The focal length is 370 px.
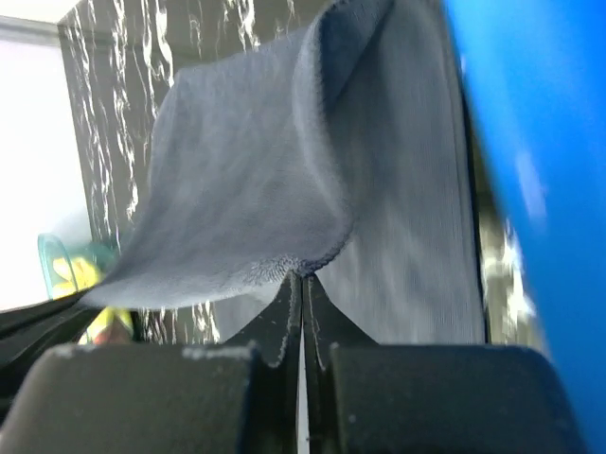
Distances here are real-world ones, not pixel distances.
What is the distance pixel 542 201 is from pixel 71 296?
0.302 metres

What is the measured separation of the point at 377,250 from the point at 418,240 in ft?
0.094

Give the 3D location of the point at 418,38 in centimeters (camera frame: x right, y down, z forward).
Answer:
(5.5, -9.5, 18.1)

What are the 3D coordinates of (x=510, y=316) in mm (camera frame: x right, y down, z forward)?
(99, 41, 178)

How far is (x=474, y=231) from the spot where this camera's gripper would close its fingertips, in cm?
9.3

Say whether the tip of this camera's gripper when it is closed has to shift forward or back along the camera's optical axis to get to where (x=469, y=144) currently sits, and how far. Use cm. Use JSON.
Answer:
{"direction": "forward", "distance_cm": 2.6}

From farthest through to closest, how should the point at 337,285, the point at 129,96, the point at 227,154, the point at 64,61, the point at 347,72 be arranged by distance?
the point at 64,61 > the point at 129,96 > the point at 227,154 > the point at 337,285 > the point at 347,72

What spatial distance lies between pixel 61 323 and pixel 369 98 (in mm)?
256

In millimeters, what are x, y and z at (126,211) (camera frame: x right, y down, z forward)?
(-259, -28, 531)

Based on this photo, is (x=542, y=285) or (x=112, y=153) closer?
(x=542, y=285)

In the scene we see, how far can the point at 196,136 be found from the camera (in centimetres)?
32.0

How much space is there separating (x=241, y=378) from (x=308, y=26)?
24.4 centimetres

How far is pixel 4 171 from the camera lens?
62.0 centimetres

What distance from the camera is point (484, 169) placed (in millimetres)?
173

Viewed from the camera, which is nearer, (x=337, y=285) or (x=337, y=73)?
(x=337, y=73)

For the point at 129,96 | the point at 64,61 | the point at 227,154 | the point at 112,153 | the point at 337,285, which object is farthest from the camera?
the point at 64,61

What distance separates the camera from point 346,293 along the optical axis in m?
0.248

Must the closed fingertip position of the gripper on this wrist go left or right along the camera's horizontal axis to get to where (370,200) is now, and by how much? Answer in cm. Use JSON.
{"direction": "right", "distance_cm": 4.0}

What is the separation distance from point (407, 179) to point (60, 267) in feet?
2.243

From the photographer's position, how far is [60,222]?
66.8cm

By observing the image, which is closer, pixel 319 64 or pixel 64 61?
pixel 319 64

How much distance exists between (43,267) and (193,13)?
0.584 metres

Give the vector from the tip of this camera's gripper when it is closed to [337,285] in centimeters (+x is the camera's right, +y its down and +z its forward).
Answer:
(2.3, 1.7, 10.3)

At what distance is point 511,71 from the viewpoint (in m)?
0.154

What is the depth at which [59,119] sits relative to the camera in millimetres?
660

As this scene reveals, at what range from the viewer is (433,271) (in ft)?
0.658

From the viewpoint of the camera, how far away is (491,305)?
0.600 ft
